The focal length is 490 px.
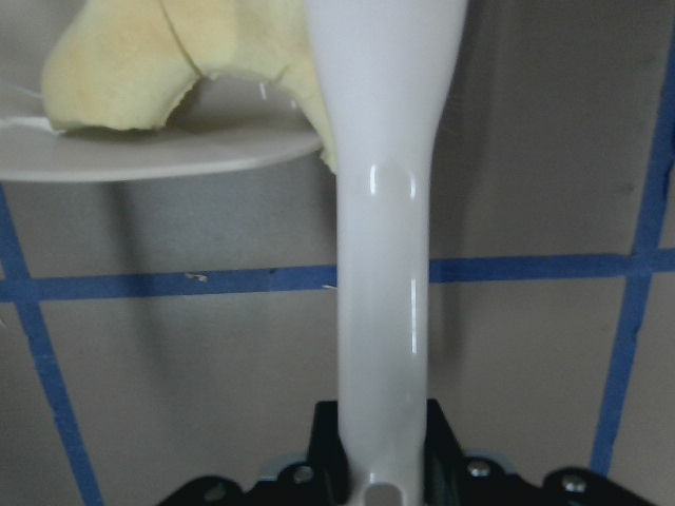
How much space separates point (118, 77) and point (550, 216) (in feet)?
0.492

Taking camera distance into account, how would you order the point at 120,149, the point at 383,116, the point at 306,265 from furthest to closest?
1. the point at 306,265
2. the point at 120,149
3. the point at 383,116

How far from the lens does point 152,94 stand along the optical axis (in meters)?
0.139

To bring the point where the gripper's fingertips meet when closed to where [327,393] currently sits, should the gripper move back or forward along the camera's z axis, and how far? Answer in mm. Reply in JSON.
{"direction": "forward", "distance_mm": 51}

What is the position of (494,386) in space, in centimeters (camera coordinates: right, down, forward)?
(6.7, 5.7, 21.0)

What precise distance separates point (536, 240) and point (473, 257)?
2.4cm

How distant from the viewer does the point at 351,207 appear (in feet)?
0.402

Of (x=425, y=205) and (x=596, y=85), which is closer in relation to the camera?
(x=425, y=205)

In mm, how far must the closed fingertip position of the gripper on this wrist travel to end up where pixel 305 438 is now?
71

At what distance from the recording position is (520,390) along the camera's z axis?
211 millimetres

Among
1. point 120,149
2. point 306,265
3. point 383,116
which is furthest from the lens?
point 306,265

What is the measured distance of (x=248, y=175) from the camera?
0.569ft

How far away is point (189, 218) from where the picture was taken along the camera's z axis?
18.0 centimetres

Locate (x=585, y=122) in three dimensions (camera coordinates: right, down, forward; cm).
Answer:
(8.4, -4.5, 16.7)

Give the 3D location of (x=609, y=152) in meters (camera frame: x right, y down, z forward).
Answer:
(0.095, -0.036, 0.171)

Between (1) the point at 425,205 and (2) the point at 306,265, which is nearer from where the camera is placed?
(1) the point at 425,205

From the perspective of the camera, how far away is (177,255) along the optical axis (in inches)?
7.30

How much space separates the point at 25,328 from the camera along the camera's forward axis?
198mm

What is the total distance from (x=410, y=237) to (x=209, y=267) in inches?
3.74

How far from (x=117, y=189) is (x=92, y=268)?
0.035m

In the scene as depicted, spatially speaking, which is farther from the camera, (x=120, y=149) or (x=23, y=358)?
(x=23, y=358)

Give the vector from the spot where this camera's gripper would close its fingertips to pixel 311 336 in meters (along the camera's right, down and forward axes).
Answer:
(-0.023, -0.024, 0.040)

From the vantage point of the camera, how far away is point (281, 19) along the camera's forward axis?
4.88 inches

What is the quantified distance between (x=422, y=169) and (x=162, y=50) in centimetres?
7.7

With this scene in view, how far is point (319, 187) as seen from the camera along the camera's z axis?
0.175 m

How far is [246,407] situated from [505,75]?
167mm

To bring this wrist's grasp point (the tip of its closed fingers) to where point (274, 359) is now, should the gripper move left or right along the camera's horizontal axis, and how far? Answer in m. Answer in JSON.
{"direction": "left", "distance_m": 0.039}
